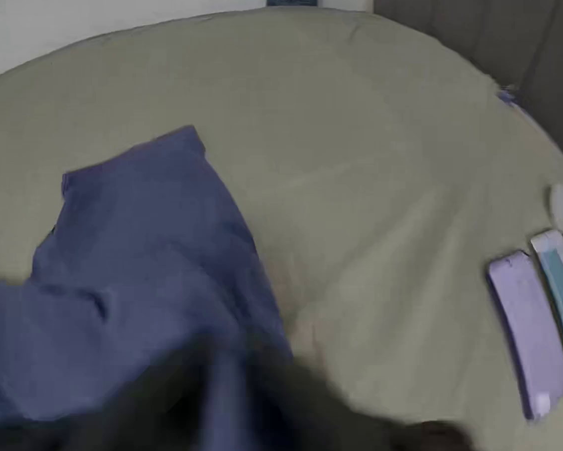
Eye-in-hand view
[INFO] range to the spot at (91, 256): 19.8 centimetres
[INFO] the spot at (70, 14) depth (from camera): 54.0 centimetres
[INFO] the spot at (267, 141) ↔ the spot at (158, 296) distance: 20.9 centimetres
